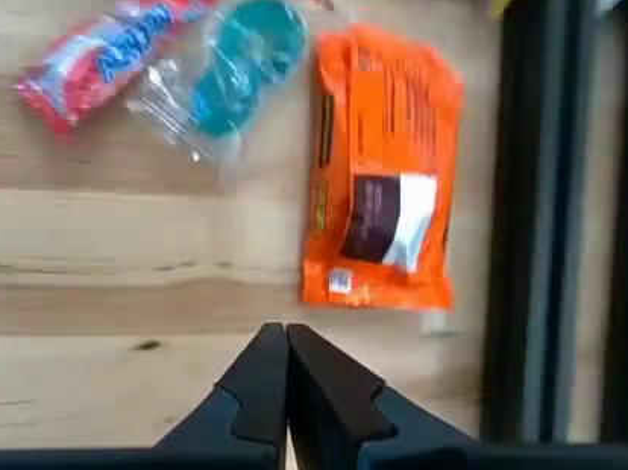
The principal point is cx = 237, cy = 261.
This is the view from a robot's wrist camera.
**Question:** Write the position of the orange wrapper relative to the camera as x, y, z, in centimetres, using the axes x right, y down, z forward.
**Answer:** [4.5, -5.5, 15.6]

